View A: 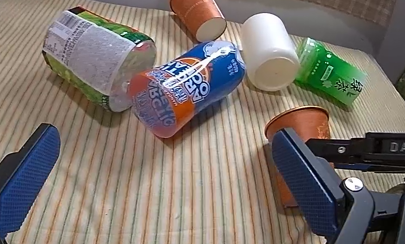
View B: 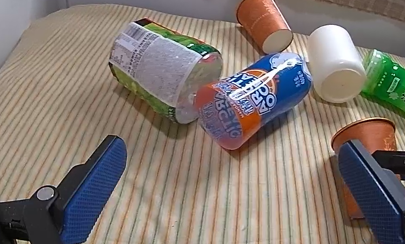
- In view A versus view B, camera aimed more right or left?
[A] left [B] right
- [B]
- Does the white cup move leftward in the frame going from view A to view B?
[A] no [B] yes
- [A]
